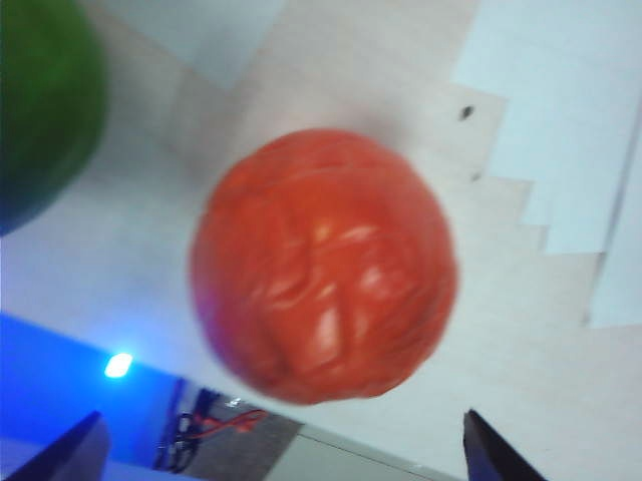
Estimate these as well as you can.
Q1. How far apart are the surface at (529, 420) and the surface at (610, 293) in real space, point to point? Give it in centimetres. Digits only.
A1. 7.4

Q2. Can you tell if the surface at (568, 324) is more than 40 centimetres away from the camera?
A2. no

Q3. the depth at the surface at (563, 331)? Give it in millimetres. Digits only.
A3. 198

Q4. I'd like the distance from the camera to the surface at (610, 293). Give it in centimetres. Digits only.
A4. 19.0

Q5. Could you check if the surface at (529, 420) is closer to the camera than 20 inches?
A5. yes

